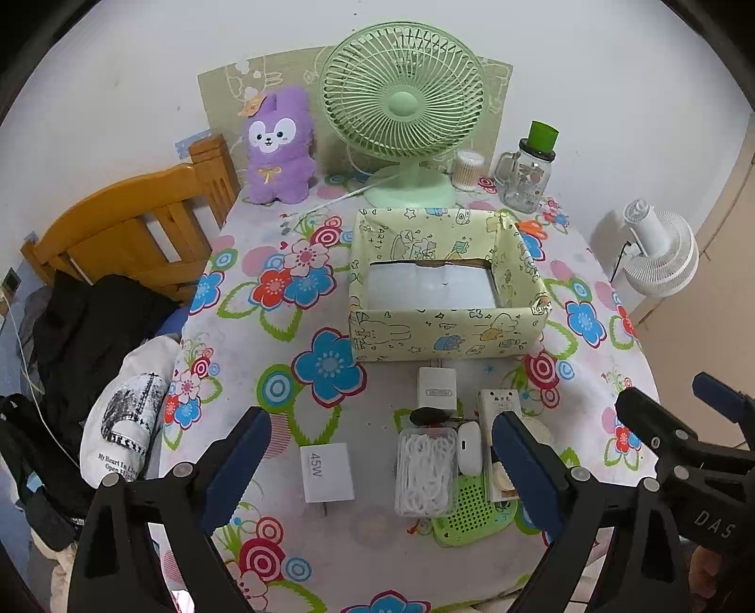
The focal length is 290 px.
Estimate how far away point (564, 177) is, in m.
0.559
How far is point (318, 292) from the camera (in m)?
0.377
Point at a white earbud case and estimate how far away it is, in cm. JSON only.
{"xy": [469, 447], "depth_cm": 23.9}
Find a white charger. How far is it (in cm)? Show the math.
Position in the image: (437, 387)
Edges: (417, 389), (456, 390)
Apparent size = √((456 - 417)² + (390 - 389)²) = 39 px
Physical size ≈ 4.1 cm
Depth = focal length · physical size / apparent size = 290 · 4.1 / 39 = 30.5 cm
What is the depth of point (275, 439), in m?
0.276
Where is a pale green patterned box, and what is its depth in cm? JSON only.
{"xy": [448, 287], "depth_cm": 37.7}
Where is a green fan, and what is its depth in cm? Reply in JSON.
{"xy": [401, 109], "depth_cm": 27.1}
